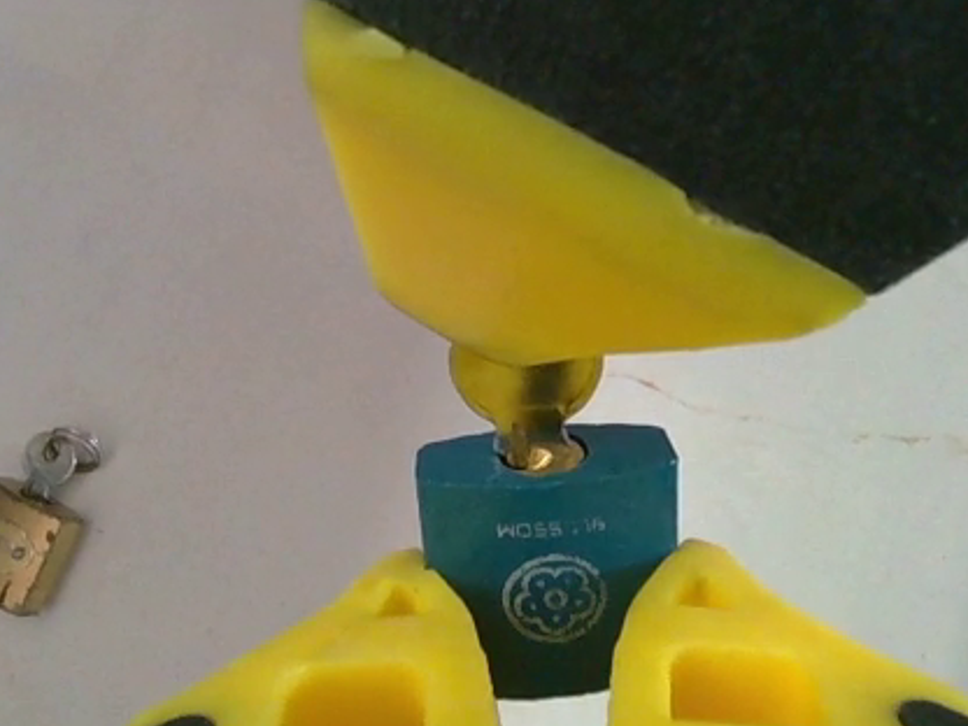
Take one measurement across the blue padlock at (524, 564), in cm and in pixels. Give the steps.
Actual size ~ 2.3 cm
Edges: (437, 572), (671, 553)
Size in the image = sqrt((671 - 437)**2 + (572 - 553)**2) = 235 px
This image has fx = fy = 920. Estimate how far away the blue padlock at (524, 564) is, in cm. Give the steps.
Depth = focal length * actual size / size in the image = 920 * 2.3 / 235 = 9.0 cm
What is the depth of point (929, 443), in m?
0.195
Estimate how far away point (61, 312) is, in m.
0.264
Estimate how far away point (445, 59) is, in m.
0.049
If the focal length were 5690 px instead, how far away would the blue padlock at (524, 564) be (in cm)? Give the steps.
Depth = focal length * actual size / size in the image = 5690 * 2.3 / 235 = 55.7 cm
